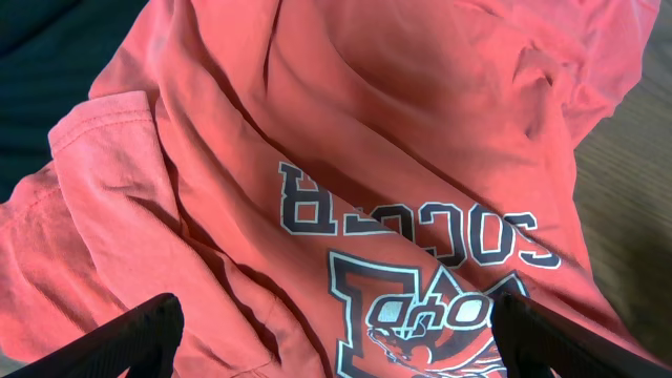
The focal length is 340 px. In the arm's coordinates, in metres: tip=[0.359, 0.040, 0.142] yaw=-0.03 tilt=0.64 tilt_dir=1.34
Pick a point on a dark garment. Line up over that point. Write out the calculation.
Dark garment: pixel (61, 35)
Where the gripper would land: (309, 277)
Gap right in the image ≈ -0.175 m
Gap up in the image ≈ 0.163 m
Image right, in the arm's axes = (cos(yaw), sin(yaw)) = (cos(-0.03), sin(-0.03)) = (1.000, -0.030)
Image up, in the arm's axes = (-sin(yaw), cos(yaw)) = (0.030, 1.000)
Move = gap right × image right + gap up × image up = -0.175 × (1.000, -0.030) + 0.163 × (0.030, 1.000) = (-0.170, 0.168) m
New position = tip + move = (0.359, 0.040) + (-0.170, 0.168) = (0.189, 0.208) m
Distance to move = √((-0.170)² + 0.168²) = 0.239 m
Lined up before moving (within 0.02 m)? 0.239 ≥ 0.02, so no
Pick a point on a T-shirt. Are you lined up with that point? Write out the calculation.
T-shirt: pixel (309, 174)
Where the gripper would land: (309, 277)
Gap right in the image ≈ 0.000 m
Gap up in the image ≈ 0.066 m
Image right, in the arm's axes = (cos(yaw), sin(yaw)) = (cos(-0.03), sin(-0.03)) = (1.000, -0.030)
Image up, in the arm's axes = (-sin(yaw), cos(yaw)) = (0.030, 1.000)
Move = gap right × image right + gap up × image up = 0.000 × (1.000, -0.030) + 0.066 × (0.030, 1.000) = (0.002, 0.066) m
New position = tip + move = (0.359, 0.040) + (0.002, 0.066) = (0.361, 0.106) m
Distance to move = √(0.002² + 0.066²) = 0.066 m
Lined up (within 0.02 m)? 0.066 ≥ 0.02, so no
